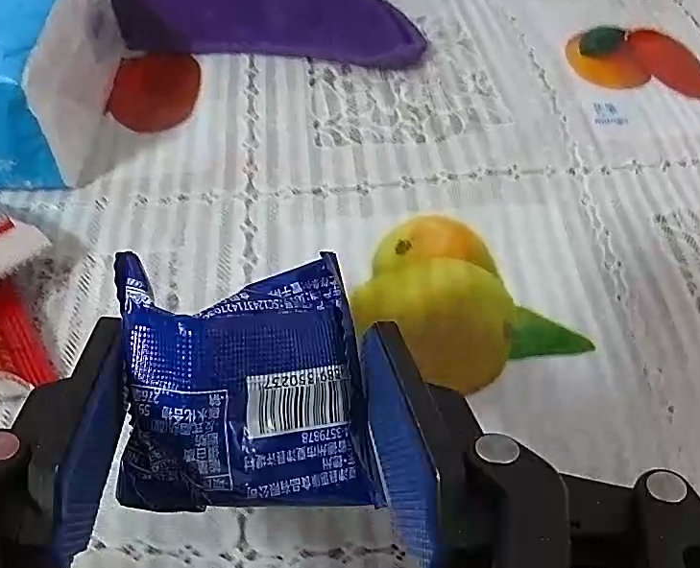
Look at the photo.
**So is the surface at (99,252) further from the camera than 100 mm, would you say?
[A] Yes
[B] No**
A

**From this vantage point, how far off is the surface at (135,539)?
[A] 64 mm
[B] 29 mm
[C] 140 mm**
C

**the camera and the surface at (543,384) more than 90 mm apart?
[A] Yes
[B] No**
A

